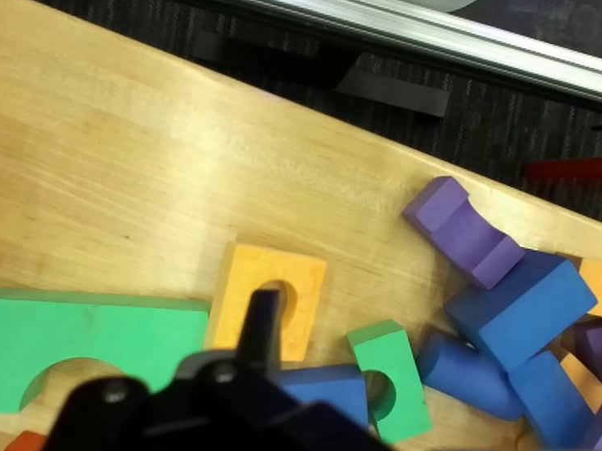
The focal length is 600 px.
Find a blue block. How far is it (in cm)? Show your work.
Pixel: (536, 315)
Edge pixels: (472, 341), (577, 271)
Size in the image = √((577 − 472)² + (341 − 271)²) = 126 px
Actual size ≈ 8.1 cm
Distance = focal length × actual size / size in the image = 600 × 8.1 / 126 = 38.6 cm
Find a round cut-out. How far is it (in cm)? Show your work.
Pixel: (407, 380)
Edge pixels: (373, 324), (408, 439)
Size in the image = √((408 − 373)² + (439 − 324)²) = 120 px
Actual size ≈ 8.4 cm
Distance = focal length × actual size / size in the image = 600 × 8.4 / 120 = 42.0 cm
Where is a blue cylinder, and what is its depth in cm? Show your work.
Pixel: (471, 380)
Edge pixels: (420, 352), (518, 397)
Size in the image = √((518 − 420)² + (397 − 352)²) = 108 px
Actual size ≈ 7.5 cm
Distance = focal length × actual size / size in the image = 600 × 7.5 / 108 = 41.7 cm
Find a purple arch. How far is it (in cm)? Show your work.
Pixel: (466, 232)
Edge pixels: (421, 190), (506, 273)
Size in the image = √((506 − 421)² + (273 − 190)²) = 119 px
Actual size ≈ 8.4 cm
Distance = focal length × actual size / size in the image = 600 × 8.4 / 119 = 42.4 cm
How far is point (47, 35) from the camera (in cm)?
41.0
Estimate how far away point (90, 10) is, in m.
1.370
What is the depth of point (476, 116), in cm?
162.1
